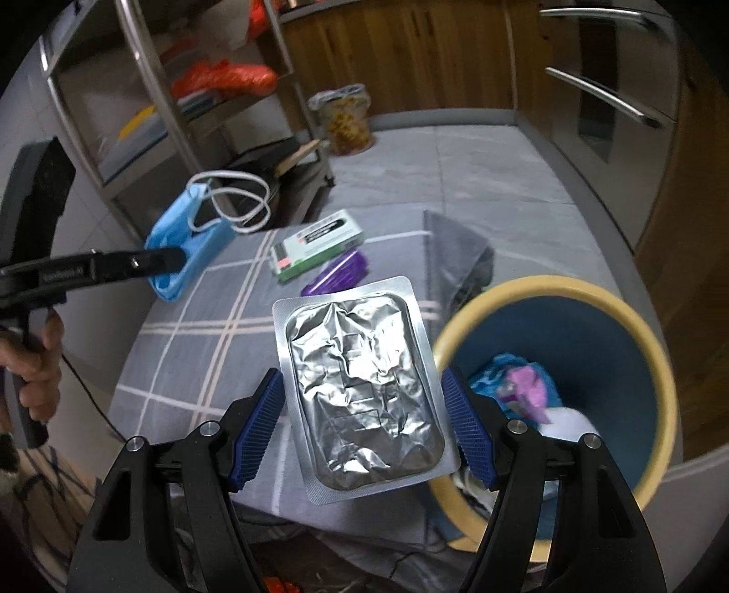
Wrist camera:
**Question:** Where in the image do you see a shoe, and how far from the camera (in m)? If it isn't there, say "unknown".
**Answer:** unknown

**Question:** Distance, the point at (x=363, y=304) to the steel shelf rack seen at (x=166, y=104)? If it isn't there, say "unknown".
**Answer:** 0.462 m

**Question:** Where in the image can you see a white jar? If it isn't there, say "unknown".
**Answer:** unknown

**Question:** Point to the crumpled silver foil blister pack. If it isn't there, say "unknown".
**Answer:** (x=360, y=388)

